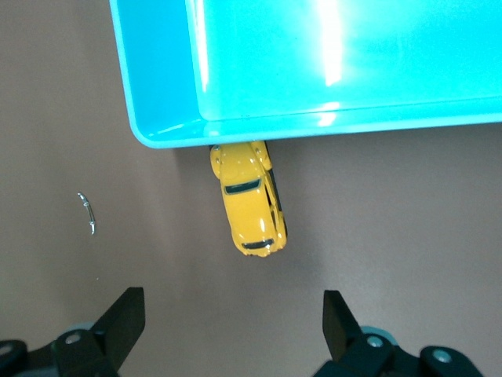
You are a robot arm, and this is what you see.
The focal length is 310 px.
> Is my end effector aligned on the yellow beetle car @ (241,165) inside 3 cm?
No
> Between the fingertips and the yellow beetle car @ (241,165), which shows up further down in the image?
The fingertips
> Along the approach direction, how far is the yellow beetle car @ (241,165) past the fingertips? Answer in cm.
About 8.7 cm
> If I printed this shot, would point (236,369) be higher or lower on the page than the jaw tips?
Lower
